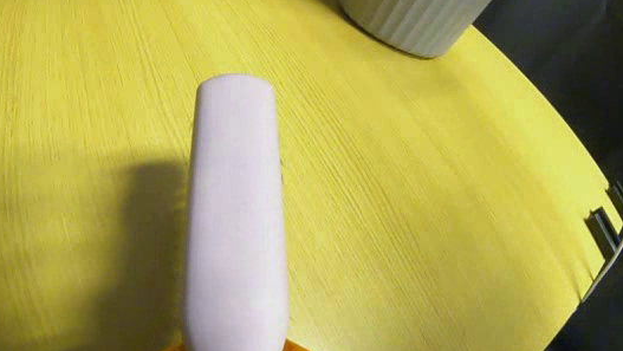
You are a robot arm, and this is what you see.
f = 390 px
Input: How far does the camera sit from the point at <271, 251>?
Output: 11.7 centimetres from the camera.
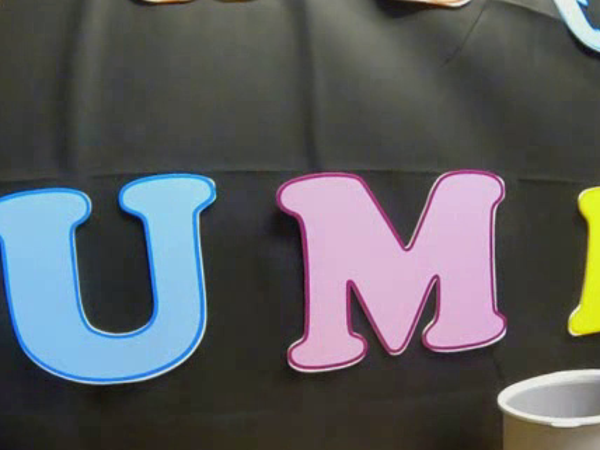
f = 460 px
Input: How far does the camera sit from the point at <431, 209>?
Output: 58.0 centimetres from the camera.
